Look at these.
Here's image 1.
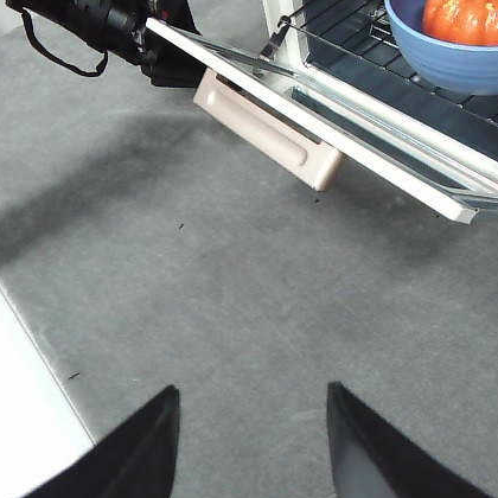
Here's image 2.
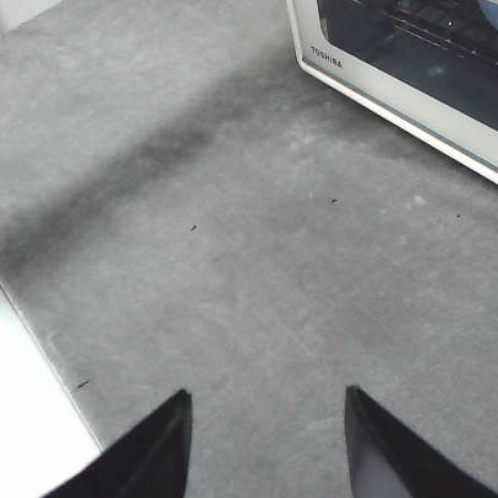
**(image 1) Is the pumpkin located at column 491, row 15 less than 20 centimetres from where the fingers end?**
nope

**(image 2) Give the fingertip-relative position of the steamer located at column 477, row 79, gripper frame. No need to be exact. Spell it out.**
right: fourteen centimetres, up: six centimetres, forward: twenty-eight centimetres

